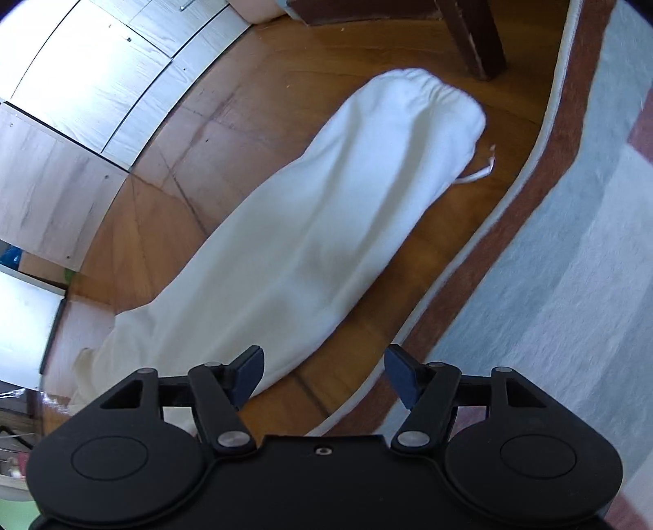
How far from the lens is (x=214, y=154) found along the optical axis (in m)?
0.417

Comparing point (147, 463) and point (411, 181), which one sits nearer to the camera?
point (147, 463)

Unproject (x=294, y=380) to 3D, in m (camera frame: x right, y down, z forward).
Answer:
(-0.019, 0.068, 0.205)

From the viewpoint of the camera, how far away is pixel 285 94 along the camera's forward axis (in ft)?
1.190

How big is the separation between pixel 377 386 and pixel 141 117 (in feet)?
3.382

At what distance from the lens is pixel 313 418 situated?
18.6 centimetres

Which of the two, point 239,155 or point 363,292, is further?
point 239,155

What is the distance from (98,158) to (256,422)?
3.244 ft

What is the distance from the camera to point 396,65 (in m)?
0.259

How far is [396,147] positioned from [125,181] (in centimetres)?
96.3

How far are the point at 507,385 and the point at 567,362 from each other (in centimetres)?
6.9

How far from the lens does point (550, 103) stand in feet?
0.476

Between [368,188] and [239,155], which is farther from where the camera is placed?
[239,155]

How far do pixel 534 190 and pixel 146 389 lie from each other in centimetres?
20.7

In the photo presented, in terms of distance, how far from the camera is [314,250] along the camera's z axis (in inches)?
8.74

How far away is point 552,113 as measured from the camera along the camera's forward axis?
14.3 cm

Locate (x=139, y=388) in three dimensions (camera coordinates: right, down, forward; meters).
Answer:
(-0.055, 0.032, 0.076)

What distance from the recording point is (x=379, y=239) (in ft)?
0.642

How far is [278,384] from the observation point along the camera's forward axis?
0.212 metres

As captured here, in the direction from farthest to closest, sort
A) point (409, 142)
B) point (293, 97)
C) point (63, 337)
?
point (63, 337) → point (293, 97) → point (409, 142)

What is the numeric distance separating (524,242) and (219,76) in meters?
0.804

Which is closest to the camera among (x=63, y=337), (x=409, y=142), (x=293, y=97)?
(x=409, y=142)

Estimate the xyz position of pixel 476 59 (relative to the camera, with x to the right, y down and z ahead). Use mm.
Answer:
(125, -182, 173)
